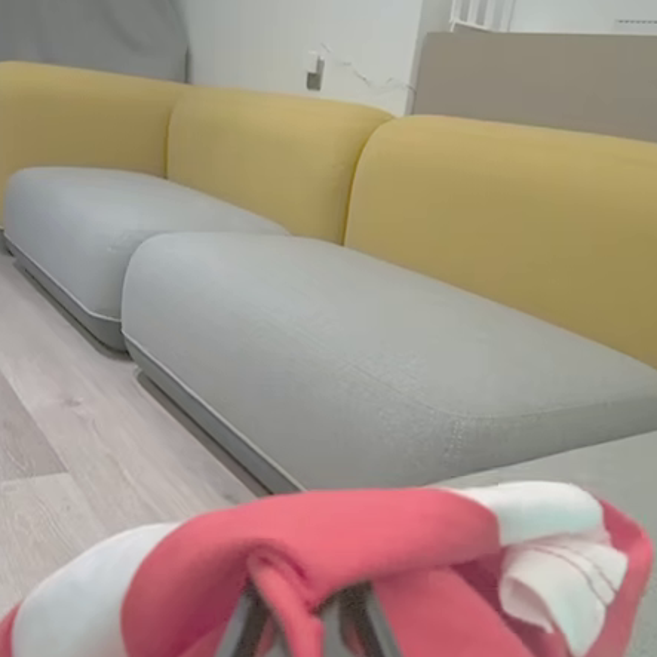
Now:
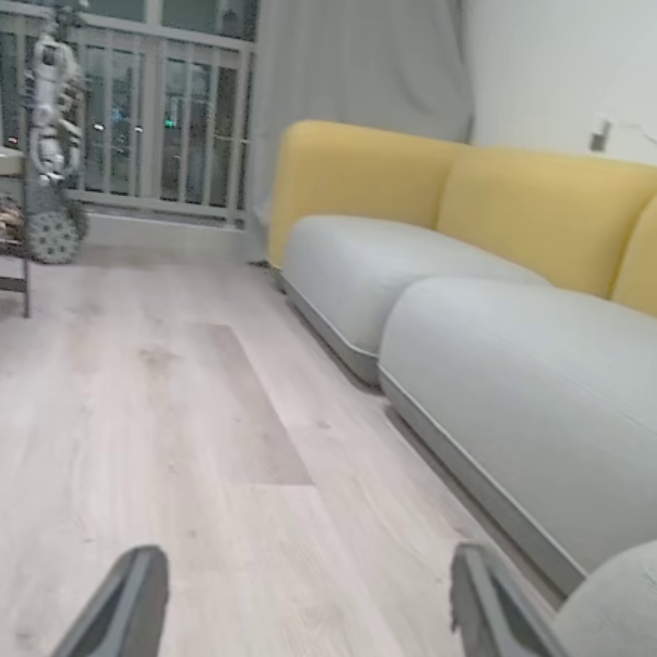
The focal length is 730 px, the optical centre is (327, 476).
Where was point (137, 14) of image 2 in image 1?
out of view
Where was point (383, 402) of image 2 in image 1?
[133, 369]
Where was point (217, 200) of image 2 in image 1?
out of view
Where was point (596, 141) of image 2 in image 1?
[312, 80]
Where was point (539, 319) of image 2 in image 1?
[273, 273]
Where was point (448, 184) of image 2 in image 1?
[171, 128]
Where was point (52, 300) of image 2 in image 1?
out of view
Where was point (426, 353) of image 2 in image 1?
[166, 318]
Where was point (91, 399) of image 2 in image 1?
out of view
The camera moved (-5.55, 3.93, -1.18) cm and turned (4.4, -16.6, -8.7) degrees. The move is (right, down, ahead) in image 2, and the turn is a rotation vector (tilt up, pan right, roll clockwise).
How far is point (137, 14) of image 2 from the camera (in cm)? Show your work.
Same point in image 1: out of view, so can't triangulate
Depth ≈ 342.8 cm
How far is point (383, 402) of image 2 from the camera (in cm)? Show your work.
Same point in image 1: (133, 369)
Lens distortion: small
Without the rotation = (133, 369) rotated by (-4.4, 16.6, 8.7) degrees = (362, 417)
Shift in x = 362 - 383 = -21 px
Pixels from centre = 362 - 327 = 35 px
Depth = (focal length × move right - pixels from centre × move ahead) / shift = (730 × (-5.55) - 35 × (-1.18)) / (-21) = (-4051.5 - (-41.3)) / (-21) = -4010.2 / (-21) = 191.0 cm
